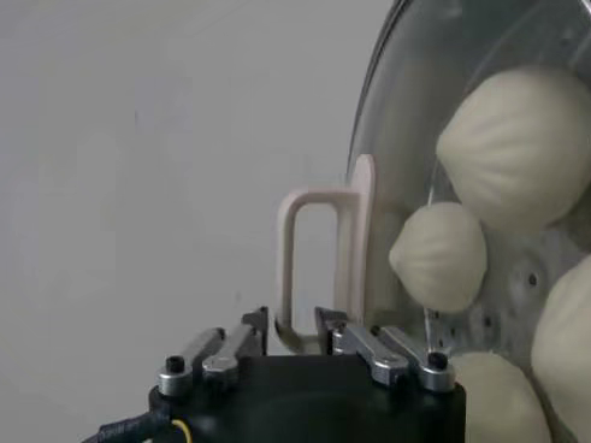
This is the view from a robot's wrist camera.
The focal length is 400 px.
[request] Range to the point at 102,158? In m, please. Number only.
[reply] 0.49
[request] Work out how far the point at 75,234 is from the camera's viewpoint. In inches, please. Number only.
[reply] 20
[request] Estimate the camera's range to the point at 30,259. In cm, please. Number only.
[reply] 50
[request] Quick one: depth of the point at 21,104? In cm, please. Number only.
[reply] 48
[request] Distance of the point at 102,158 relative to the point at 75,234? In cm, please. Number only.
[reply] 11
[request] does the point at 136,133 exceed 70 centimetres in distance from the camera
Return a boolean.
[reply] false
